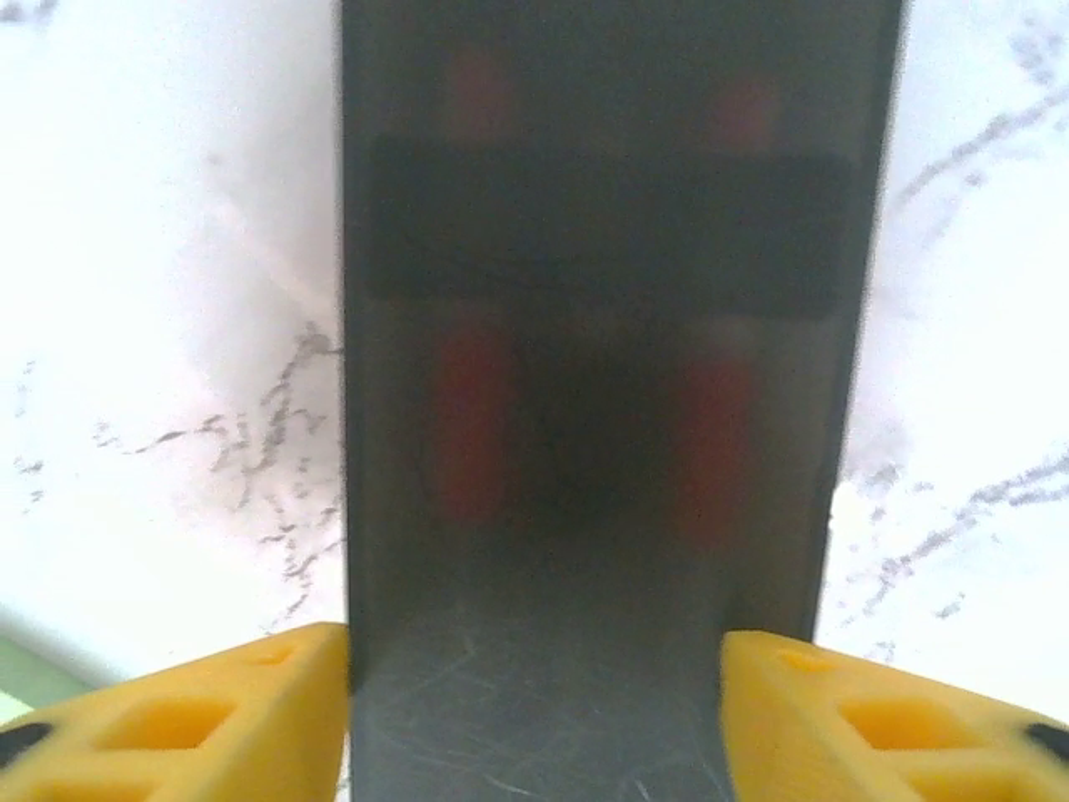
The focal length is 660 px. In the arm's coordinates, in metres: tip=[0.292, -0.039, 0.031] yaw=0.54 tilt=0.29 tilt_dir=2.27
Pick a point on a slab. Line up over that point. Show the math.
Slab: pixel (602, 335)
Where the gripper would land: (537, 652)
Offset right in the image: about 0.008 m
Offset up in the image: about 0.045 m
Image right, in the arm's axes = (cos(yaw), sin(yaw)) = (cos(0.54), sin(0.54)) = (0.858, 0.514)
Image up, in the arm's axes = (-sin(yaw), cos(yaw)) = (-0.514, 0.858)
Move = offset right * image right + offset up * image up = 0.008 * (0.858, 0.514) + 0.045 * (-0.514, 0.858) = (-0.016, 0.043) m
Goal = tip + move = (0.292, -0.039) + (-0.016, 0.043) = (0.276, 0.004) m
Length of the move = sqrt((-0.016)^2 + 0.043^2) = 0.046 m
Lined up already (within 0.02 m)? 0.046 >= 0.02, so no
